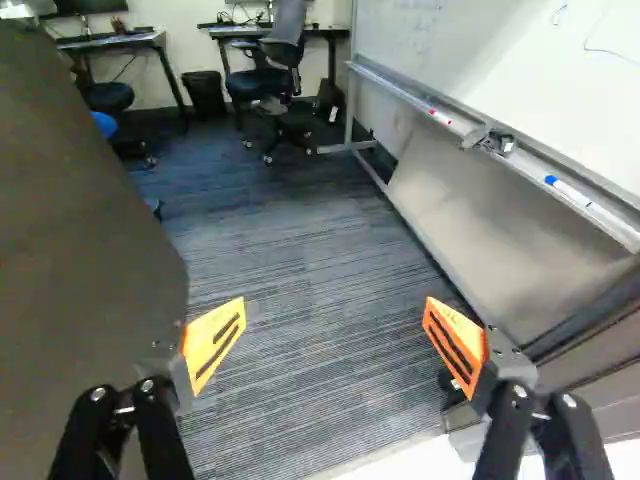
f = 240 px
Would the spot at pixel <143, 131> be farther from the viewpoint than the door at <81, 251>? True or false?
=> True
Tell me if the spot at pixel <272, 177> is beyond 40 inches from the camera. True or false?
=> True
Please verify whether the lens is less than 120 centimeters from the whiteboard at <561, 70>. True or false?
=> True
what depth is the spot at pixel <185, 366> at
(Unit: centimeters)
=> 11.7 centimeters
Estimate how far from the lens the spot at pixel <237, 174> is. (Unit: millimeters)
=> 1844 millimeters
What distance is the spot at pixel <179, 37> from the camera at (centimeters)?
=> 221.1 centimeters
